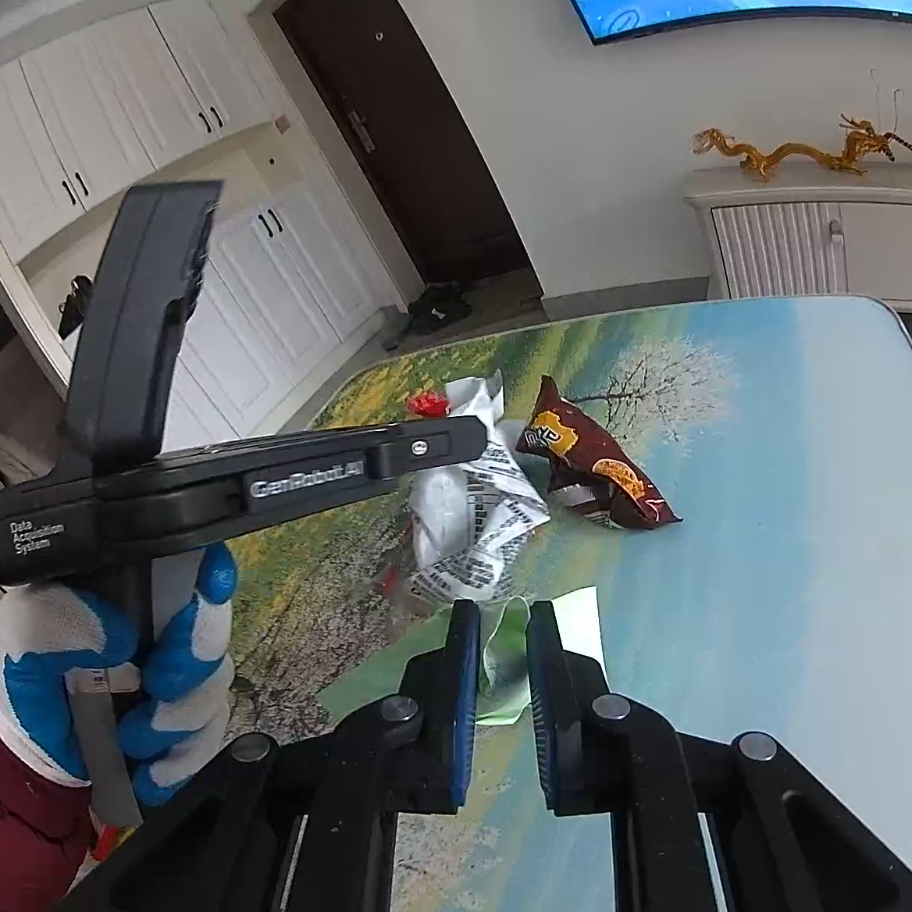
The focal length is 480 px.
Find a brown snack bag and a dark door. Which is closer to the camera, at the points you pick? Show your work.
Brown snack bag: at (586, 464), depth ≈ 22.8 cm
Dark door: at (415, 130), depth ≈ 170.8 cm
Depths: 22.8 < 170.8
Closer to the camera: brown snack bag
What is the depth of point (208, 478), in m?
0.092
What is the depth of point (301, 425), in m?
1.927
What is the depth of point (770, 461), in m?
0.220
